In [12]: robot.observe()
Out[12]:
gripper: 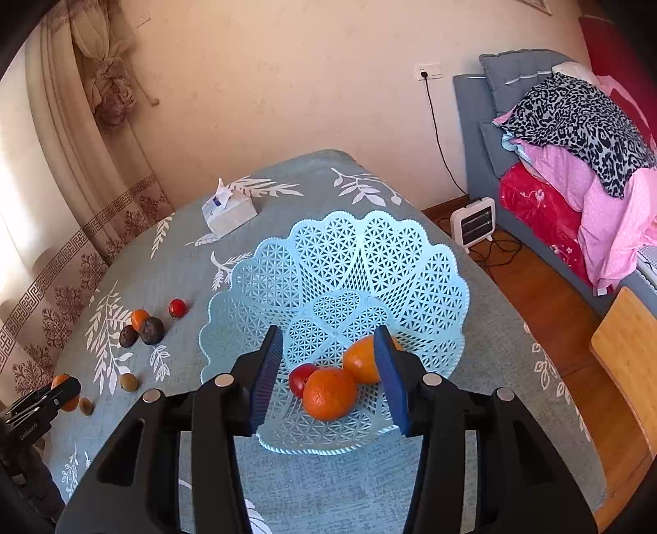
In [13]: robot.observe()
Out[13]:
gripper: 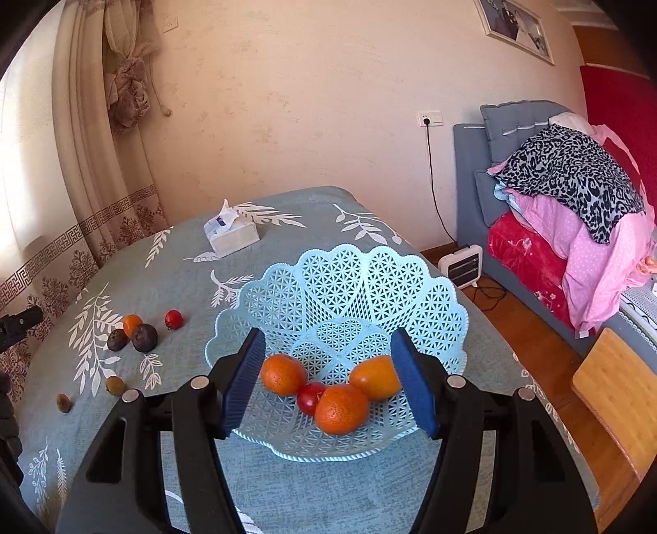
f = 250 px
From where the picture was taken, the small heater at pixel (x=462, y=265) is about one thousand two hundred eleven millimetres away.
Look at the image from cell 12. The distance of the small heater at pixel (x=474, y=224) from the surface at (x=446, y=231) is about two hundred twenty-five millimetres.
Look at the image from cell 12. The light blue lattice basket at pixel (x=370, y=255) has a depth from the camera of two hundred forty-six millimetres.
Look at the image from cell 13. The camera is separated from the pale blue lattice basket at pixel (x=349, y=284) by two hundred seventy-six millimetres.
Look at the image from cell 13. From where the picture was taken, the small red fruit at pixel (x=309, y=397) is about one hundred seventy-four millimetres away.
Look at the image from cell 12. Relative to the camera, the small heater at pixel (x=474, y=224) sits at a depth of one thousand one hundred thirty-nine millimetres.
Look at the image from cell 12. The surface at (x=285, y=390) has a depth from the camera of one hundred ninety millimetres.
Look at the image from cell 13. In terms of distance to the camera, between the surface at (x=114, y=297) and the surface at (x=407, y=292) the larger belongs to the surface at (x=114, y=297).
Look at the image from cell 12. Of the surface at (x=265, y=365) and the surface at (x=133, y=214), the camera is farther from the surface at (x=133, y=214).
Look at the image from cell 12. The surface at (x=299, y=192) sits four hundred eighty-four millimetres from the camera.
